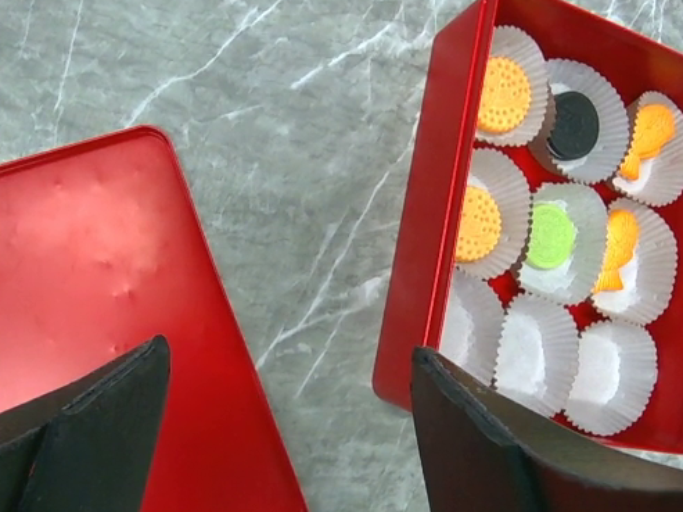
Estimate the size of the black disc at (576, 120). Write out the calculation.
Physical size ≈ 4.6 cm
Edge pixels: (568, 160), (582, 95)
Size in pixels = √((582 - 568)² + (160 - 95)²) = 66 px
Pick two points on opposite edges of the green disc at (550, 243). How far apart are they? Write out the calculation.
Physical size ≈ 4.5 cm
Edge pixels: (547, 269), (557, 203)
Size in pixels = √((557 - 547)² + (269 - 203)²) = 67 px
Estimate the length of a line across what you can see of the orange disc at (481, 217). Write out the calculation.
Physical size ≈ 4.6 cm
Edge pixels: (475, 260), (485, 190)
Size in pixels = √((485 - 475)² + (260 - 190)²) = 71 px
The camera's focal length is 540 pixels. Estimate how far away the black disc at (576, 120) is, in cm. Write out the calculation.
Distance = focal length × physical size / size in pixels = 540 × 4.6 / 66 = 37.6 cm
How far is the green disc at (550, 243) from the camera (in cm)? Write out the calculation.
Distance = focal length × physical size / size in pixels = 540 × 4.5 / 67 = 36.3 cm
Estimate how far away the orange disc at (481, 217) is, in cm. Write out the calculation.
Distance = focal length × physical size / size in pixels = 540 × 4.6 / 71 = 35.0 cm
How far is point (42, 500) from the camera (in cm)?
8.1
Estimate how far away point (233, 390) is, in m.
0.311
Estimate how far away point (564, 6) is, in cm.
30.7
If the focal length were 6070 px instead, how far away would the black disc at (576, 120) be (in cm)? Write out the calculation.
Distance = focal length × physical size / size in pixels = 6070 × 4.6 / 66 = 423.1 cm
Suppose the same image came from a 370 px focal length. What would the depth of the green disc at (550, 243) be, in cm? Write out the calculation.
Distance = focal length × physical size / size in pixels = 370 × 4.5 / 67 = 24.9 cm
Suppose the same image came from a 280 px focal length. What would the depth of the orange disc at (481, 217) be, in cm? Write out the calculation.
Distance = focal length × physical size / size in pixels = 280 × 4.6 / 71 = 18.1 cm
